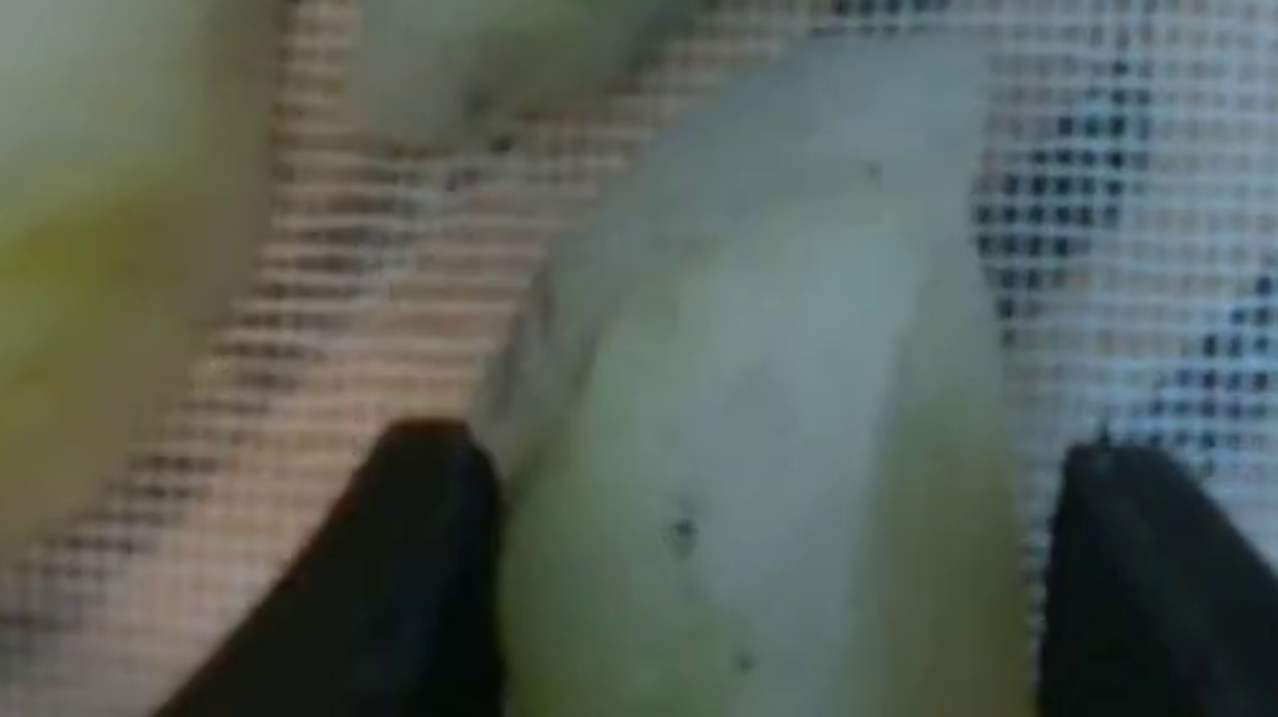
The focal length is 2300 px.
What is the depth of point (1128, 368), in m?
0.121
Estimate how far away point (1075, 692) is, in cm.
9.2
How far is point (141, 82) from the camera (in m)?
0.111
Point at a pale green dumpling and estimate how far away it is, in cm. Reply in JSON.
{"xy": [758, 292], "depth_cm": 10.3}
